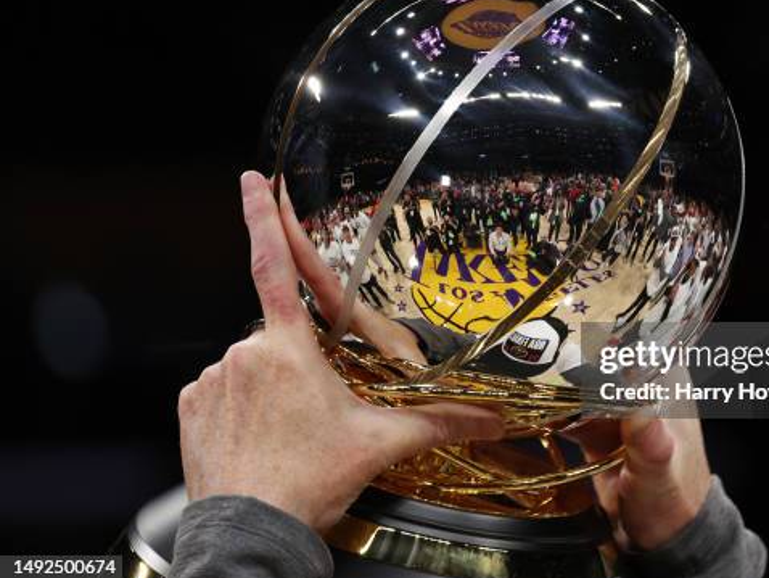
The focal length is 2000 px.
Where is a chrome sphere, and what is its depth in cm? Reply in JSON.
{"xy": [514, 165], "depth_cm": 97.7}
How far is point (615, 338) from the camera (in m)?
1.022
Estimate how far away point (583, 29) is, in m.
1.020
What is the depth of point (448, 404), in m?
1.051
